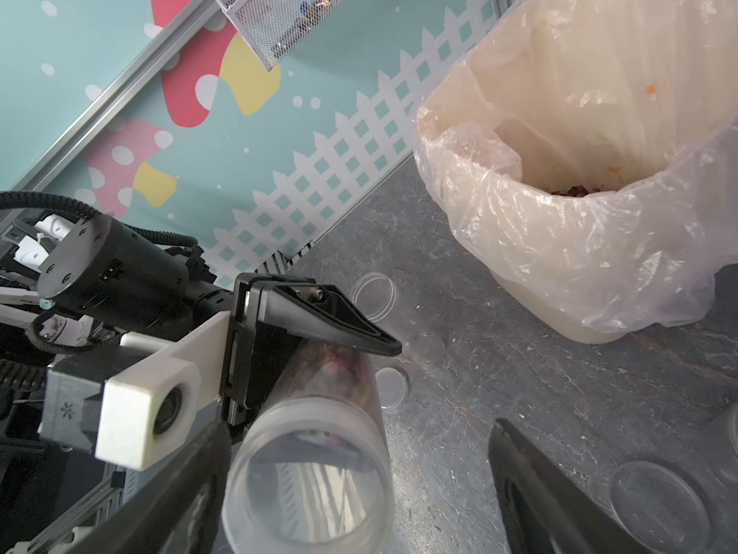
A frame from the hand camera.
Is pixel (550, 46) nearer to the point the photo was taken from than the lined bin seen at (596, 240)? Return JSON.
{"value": false}
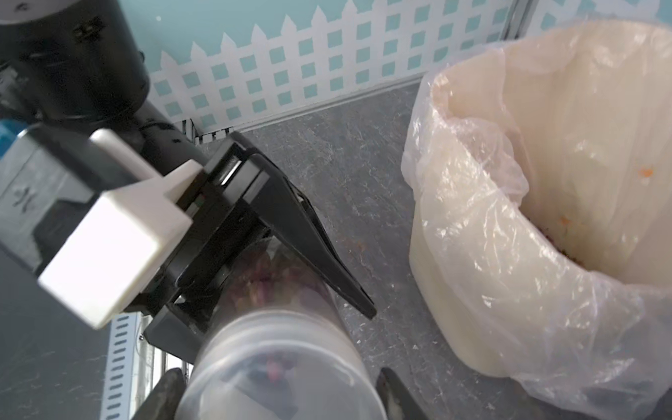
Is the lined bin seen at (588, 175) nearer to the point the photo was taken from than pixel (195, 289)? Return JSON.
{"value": false}
